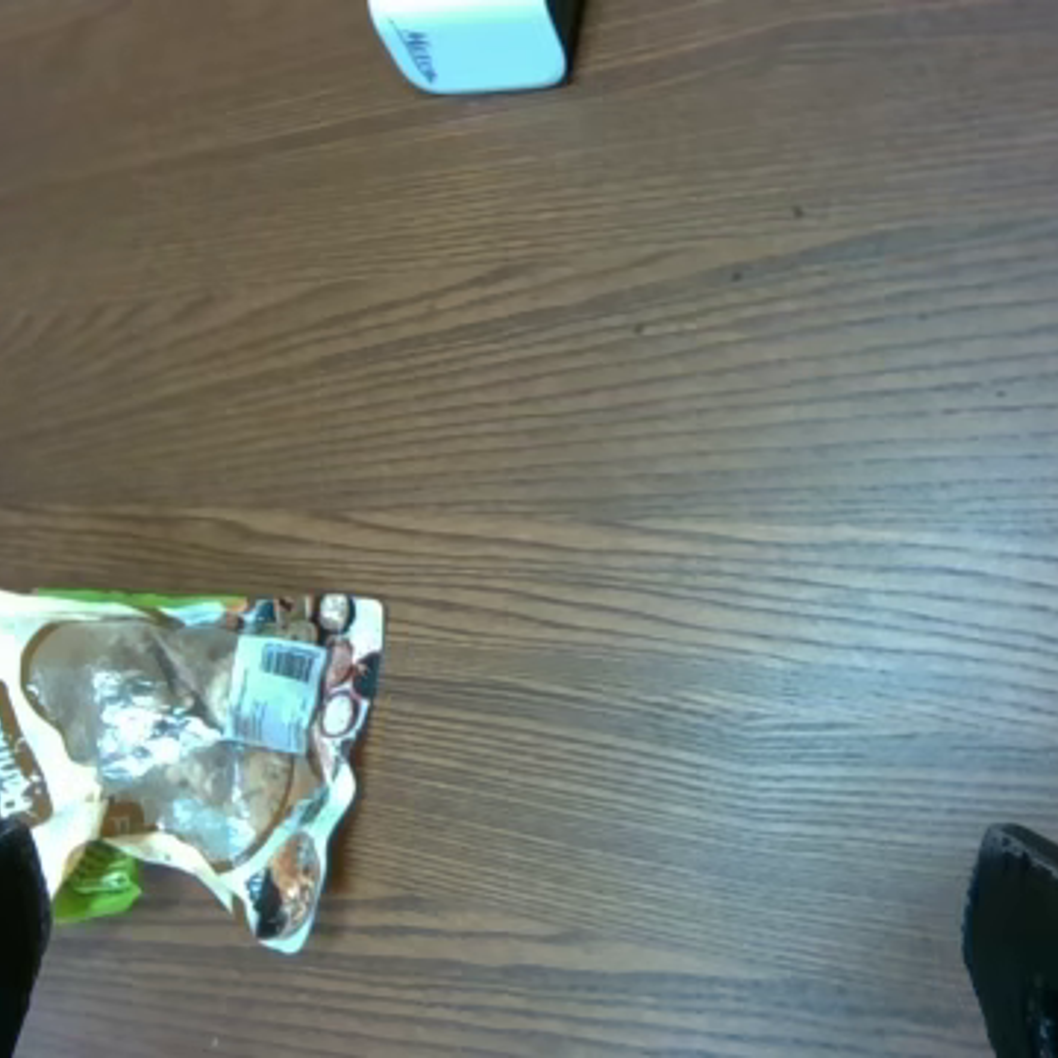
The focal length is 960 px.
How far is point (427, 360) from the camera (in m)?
0.453
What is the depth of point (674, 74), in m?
0.429
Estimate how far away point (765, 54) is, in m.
0.412
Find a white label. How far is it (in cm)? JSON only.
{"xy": [277, 662], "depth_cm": 44.4}
